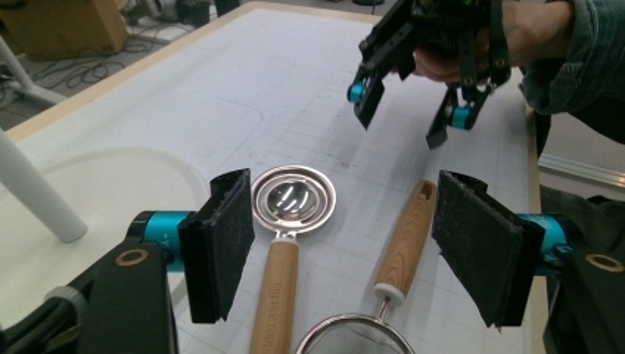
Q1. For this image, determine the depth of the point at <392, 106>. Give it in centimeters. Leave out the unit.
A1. 38.6

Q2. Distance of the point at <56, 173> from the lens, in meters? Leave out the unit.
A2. 0.291

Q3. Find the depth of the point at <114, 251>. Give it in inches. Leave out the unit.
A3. 2.6

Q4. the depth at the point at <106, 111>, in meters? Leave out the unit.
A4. 0.388

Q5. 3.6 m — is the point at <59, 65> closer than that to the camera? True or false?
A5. true

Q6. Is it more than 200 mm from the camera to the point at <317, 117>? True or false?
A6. true

